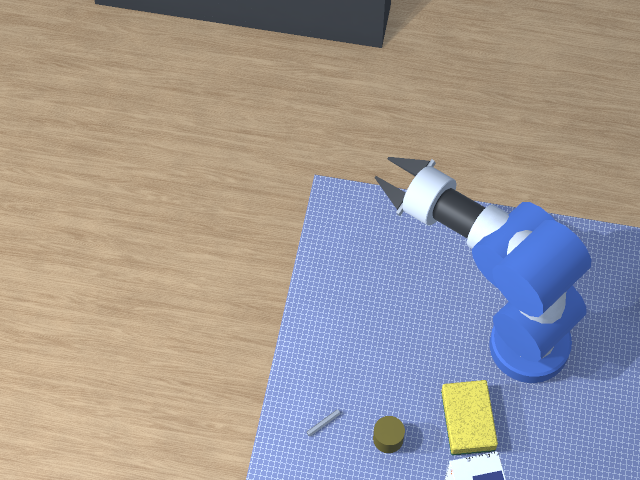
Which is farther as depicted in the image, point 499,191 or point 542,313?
point 499,191

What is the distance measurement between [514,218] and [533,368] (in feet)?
0.828

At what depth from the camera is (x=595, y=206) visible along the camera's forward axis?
3.137 m

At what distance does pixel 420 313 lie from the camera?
2.187 meters

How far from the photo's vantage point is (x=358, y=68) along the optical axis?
332.4 cm

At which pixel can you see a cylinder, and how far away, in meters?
(388, 434), 2.049 meters

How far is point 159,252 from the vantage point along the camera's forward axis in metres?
3.083

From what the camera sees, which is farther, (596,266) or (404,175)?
(404,175)

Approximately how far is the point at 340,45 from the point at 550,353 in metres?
1.444

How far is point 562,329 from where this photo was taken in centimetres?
201.8

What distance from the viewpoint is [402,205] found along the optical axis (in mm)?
2092

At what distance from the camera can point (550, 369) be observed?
2102 mm

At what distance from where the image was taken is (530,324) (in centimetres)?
199.3

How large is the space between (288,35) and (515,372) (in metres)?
1.509

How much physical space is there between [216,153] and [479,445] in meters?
1.363

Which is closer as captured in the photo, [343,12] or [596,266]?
[596,266]

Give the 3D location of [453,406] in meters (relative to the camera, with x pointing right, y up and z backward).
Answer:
(0.207, -0.258, -2.079)

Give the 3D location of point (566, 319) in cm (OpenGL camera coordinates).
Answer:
(37.1, -12.0, -201.8)
